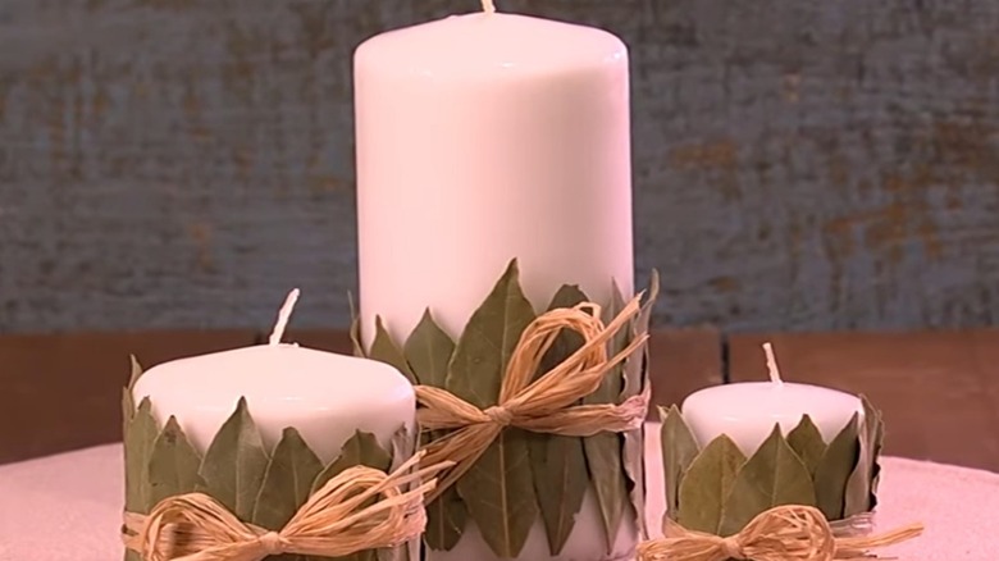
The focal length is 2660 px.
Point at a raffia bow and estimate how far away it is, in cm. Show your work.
Position in the image: (537, 393)
Edges: (427, 447), (647, 334)
Apparent size = √((647 − 427)² + (447 − 334)²) = 247 px
Actual size ≈ 6.6 cm
Distance from the camera = focal length × actual size / apparent size = 2660 × 6.6 / 247 = 71.1 cm
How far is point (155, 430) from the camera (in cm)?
63.0
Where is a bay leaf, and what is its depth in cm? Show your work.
Position in the image: (480, 388)
Edges: (501, 555), (509, 265)
Apparent size = √((509 − 501)² + (555 − 265)²) = 290 px
Actual size ≈ 7.8 cm
Distance from the camera = focal length × actual size / apparent size = 2660 × 7.8 / 290 = 71.5 cm
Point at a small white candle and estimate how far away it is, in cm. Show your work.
Position in the image: (282, 392)
Edges: (136, 384), (413, 400)
Apparent size = √((413 − 136)² + (400 − 384)²) = 277 px
Actual size ≈ 6.6 cm
Distance from the camera = focal length × actual size / apparent size = 2660 × 6.6 / 277 = 63.4 cm
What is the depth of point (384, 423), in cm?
63.5
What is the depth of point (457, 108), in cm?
70.8
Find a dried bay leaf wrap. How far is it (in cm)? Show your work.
Position in the image: (770, 473)
Edges: (667, 483), (875, 465)
Apparent size = √((875 − 667)² + (483 − 465)²) = 209 px
Actual size ≈ 5.2 cm
Distance from the camera = focal length × actual size / apparent size = 2660 × 5.2 / 209 = 66.2 cm
